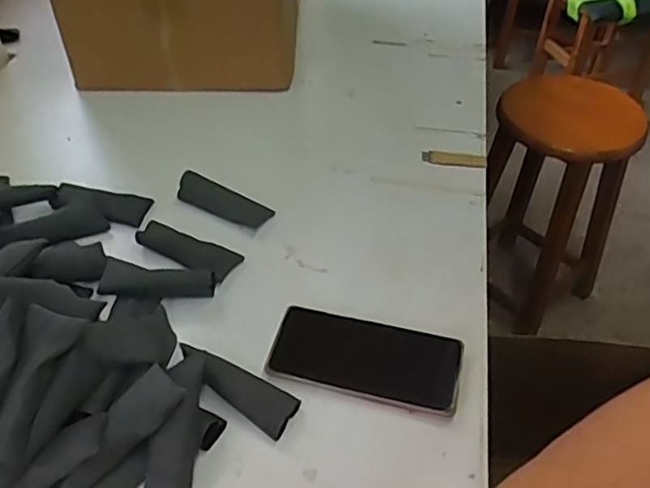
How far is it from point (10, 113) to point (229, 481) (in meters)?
0.647

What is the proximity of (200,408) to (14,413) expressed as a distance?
144 mm

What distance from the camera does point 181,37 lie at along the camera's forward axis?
79.2 cm

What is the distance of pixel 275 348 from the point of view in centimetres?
53.2

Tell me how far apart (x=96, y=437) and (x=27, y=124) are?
1.829 ft

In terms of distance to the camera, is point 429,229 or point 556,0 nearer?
point 429,229

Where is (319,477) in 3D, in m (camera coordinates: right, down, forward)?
(-0.004, 0.177, 0.465)

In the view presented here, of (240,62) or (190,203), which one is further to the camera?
(240,62)

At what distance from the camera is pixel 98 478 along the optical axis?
42.1 cm

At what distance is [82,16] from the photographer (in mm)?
785

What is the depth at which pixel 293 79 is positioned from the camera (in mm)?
856

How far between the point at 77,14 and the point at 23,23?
0.291m

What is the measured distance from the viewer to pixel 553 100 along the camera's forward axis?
3.820 feet

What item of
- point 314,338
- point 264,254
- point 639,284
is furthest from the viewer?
point 639,284

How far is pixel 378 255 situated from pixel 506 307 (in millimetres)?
945

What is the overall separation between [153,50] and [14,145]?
22.1cm

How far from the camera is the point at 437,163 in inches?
29.25

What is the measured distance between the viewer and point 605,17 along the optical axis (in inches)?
69.05

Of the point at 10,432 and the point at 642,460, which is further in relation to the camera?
the point at 10,432

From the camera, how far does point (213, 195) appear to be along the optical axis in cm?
67.5

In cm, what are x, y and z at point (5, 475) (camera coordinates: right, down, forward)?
(-20.2, 14.6, 38.6)

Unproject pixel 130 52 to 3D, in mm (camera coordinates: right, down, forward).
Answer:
(-258, -255, 813)

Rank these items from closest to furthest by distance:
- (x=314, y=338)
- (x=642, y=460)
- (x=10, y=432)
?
(x=642, y=460) < (x=10, y=432) < (x=314, y=338)
